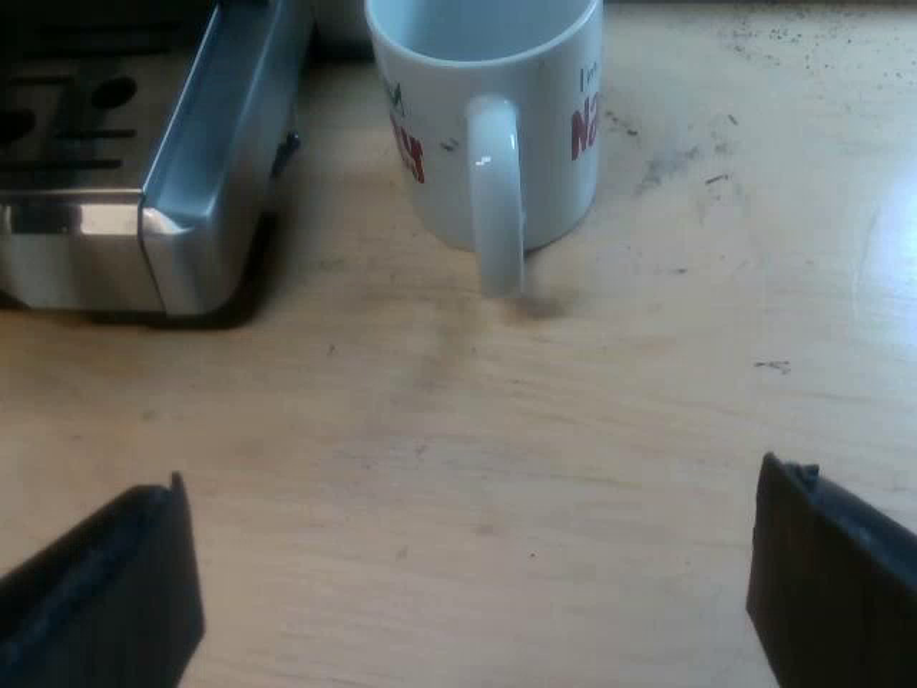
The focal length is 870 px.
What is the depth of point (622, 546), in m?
0.285
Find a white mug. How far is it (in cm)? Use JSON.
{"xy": [487, 115], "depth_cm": 28.3}
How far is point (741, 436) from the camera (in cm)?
30.2
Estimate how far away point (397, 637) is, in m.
0.278
